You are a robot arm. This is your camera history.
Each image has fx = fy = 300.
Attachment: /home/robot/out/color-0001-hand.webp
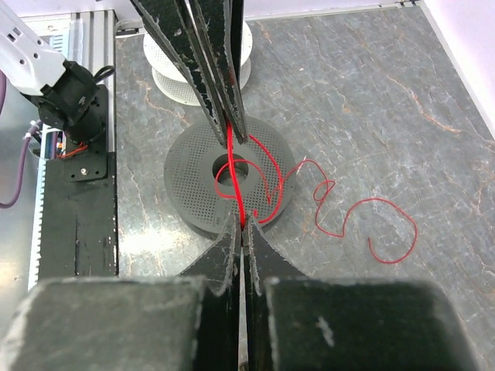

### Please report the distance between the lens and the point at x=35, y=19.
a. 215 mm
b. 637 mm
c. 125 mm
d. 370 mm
b

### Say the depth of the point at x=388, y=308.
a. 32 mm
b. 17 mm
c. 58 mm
a

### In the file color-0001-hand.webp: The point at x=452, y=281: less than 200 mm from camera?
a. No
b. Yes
a

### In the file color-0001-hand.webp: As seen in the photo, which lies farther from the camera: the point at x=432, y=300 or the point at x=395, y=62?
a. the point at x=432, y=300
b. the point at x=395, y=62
b

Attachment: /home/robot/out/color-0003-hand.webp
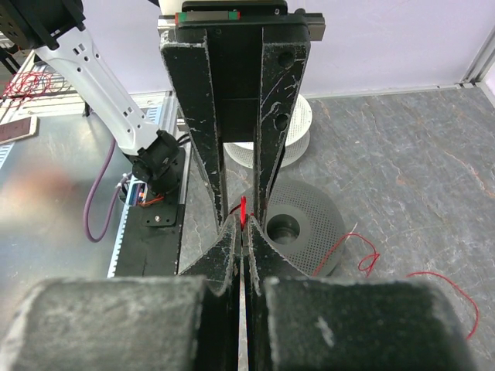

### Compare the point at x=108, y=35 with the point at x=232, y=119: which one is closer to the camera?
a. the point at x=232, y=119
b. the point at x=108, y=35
a

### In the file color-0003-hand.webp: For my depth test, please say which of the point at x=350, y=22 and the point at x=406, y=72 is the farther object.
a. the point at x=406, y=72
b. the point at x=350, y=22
a

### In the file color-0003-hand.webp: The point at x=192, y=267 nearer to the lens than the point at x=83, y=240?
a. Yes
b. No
a

